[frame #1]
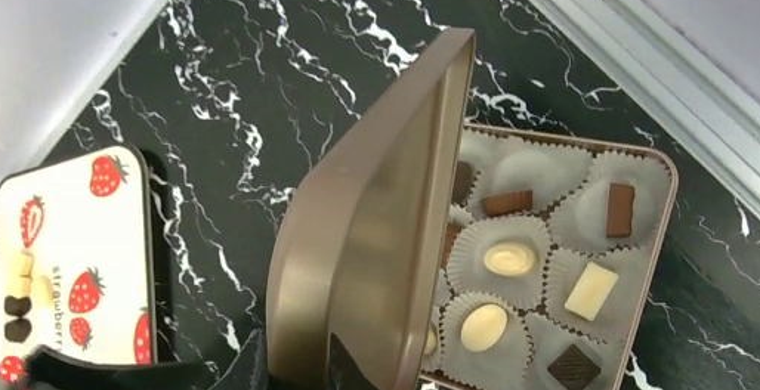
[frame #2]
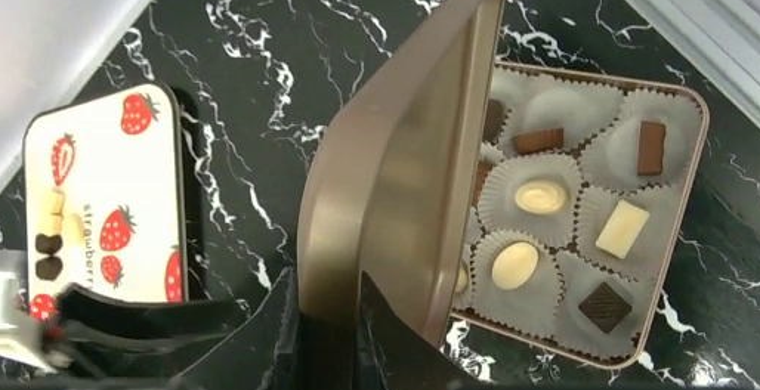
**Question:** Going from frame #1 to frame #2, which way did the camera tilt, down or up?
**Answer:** Down.

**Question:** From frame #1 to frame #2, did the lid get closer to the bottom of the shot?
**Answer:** No.

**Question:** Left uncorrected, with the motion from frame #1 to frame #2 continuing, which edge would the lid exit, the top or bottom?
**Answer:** Top.

